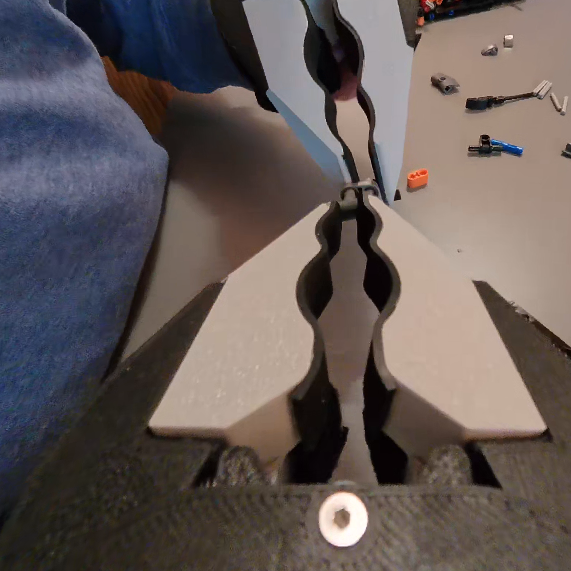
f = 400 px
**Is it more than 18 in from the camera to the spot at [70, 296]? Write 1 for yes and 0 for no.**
0

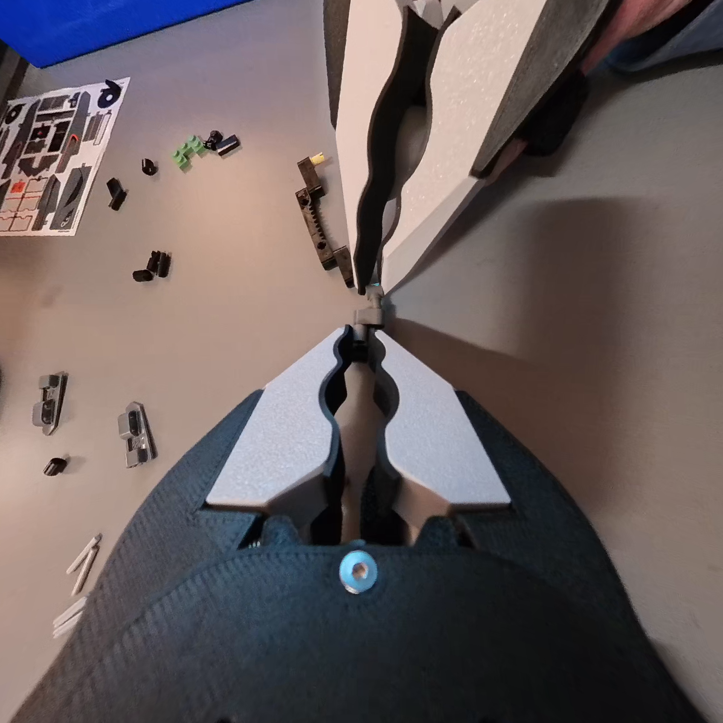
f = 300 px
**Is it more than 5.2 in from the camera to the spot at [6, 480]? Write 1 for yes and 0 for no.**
1

